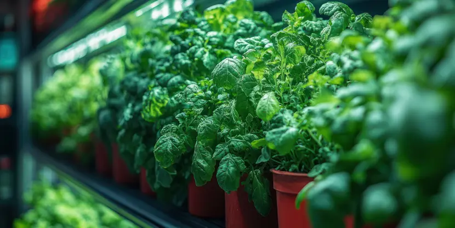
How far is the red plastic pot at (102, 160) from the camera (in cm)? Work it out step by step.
Edges: (101, 141), (103, 175)
Actual size: about 16.9 cm
Apparent size = sqrt((103 - 101)^2 + (175 - 141)^2) = 34 px
Focal length: about 420 px
Depth = focal length * actual size / apparent size = 420 * 16.9 / 34 = 208.8 cm
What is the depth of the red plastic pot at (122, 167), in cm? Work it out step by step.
Edges: (112, 145), (138, 183)
Actual size: about 20.0 cm
Apparent size = sqrt((138 - 112)^2 + (183 - 145)^2) = 46 px
Depth = focal length * actual size / apparent size = 420 * 20.0 / 46 = 182.6 cm
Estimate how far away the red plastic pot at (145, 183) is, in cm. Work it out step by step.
Edges: (141, 168), (152, 195)
Actual size: about 11.3 cm
Apparent size = sqrt((152 - 141)^2 + (195 - 168)^2) = 29 px
Depth = focal length * actual size / apparent size = 420 * 11.3 / 29 = 163.7 cm
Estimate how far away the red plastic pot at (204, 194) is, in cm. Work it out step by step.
Edges: (214, 174), (214, 217)
Actual size: about 12.6 cm
Apparent size = 217 - 174 = 43 px
Depth = focal length * actual size / apparent size = 420 * 12.6 / 43 = 123.1 cm
